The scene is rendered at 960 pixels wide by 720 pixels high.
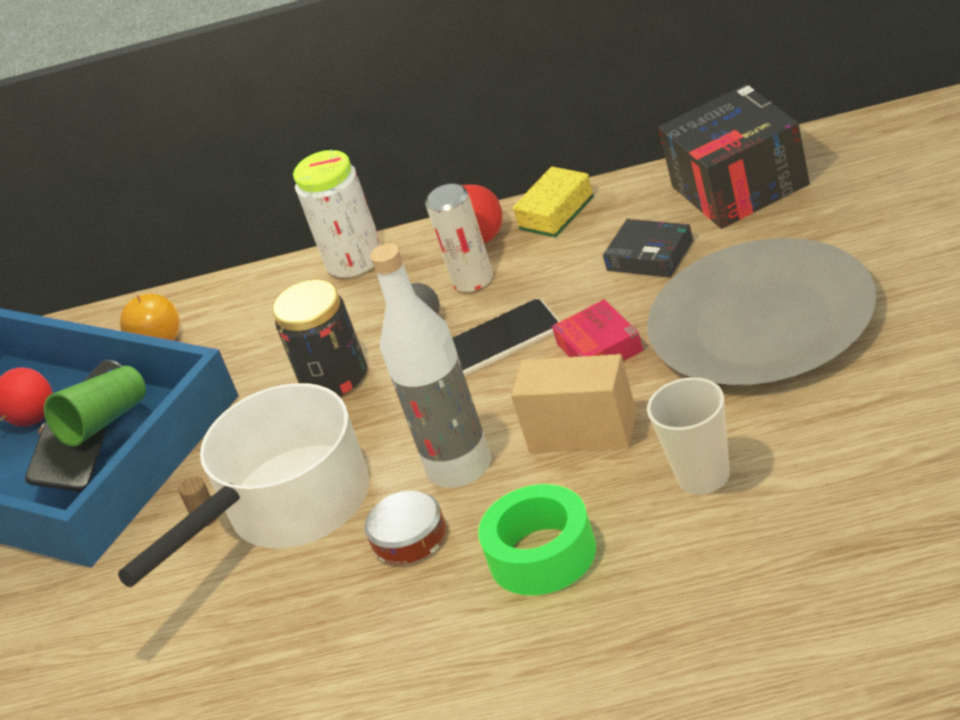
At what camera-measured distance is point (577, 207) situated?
2582 mm

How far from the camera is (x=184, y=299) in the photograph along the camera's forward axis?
2665 mm

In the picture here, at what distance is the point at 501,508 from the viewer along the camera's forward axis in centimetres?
212.6

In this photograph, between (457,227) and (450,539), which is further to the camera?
(457,227)

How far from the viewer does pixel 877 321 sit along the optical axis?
2.279 meters

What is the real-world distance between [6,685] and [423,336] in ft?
1.930

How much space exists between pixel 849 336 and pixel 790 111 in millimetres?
742

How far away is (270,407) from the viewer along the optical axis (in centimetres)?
232.0

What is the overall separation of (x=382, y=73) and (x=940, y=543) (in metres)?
1.169

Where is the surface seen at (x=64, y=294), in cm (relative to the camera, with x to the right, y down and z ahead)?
(-61.8, -9.7, 301.6)

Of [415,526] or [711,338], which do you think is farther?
[711,338]

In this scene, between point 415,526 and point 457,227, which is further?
point 457,227

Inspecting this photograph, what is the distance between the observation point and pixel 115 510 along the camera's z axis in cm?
231.4

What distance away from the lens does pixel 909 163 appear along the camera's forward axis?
2492 mm

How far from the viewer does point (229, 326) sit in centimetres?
259.2

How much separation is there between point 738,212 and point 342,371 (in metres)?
0.524

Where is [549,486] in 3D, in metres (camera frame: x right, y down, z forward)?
(0.073, 0.133, 2.133)
